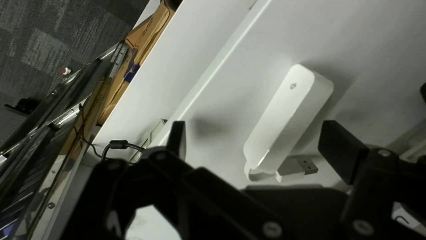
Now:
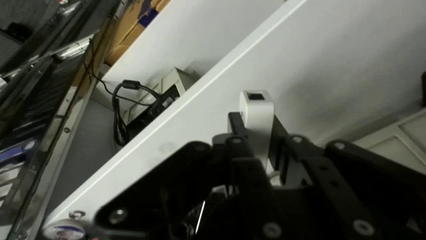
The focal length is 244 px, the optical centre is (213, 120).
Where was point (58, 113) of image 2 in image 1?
[41, 188]
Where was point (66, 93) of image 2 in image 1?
[52, 164]
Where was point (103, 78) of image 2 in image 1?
[93, 141]
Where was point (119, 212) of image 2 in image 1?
on the gripper
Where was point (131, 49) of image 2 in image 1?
[117, 108]
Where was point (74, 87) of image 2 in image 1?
[62, 156]
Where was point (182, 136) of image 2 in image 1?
hidden
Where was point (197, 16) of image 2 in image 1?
[177, 65]
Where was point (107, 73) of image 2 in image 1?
[97, 135]
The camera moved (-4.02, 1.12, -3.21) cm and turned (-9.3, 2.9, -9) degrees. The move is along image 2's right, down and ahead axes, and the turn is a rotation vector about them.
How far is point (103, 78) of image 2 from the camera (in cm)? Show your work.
In image 1: (93, 141)
Lens distortion: small
Without the rotation = (93, 141) rotated by (9.3, -2.9, 9) degrees = (78, 81)
Disparity in x = 78 - 103 = -25 px
Pixels from centre = 78 - 213 = -135 px
Depth = (focal length · move right - pixels from centre · move ahead) / disparity = (244 · (-4.02) - (-135) · (-3.21)) / (-25) = (-980.88 - 433.35) / (-25) = -1414.23 / (-25) = 56.6 cm
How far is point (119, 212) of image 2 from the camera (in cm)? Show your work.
In image 1: it moves with the camera, so can't triangulate
Depth by eye ≈ 8.0 cm
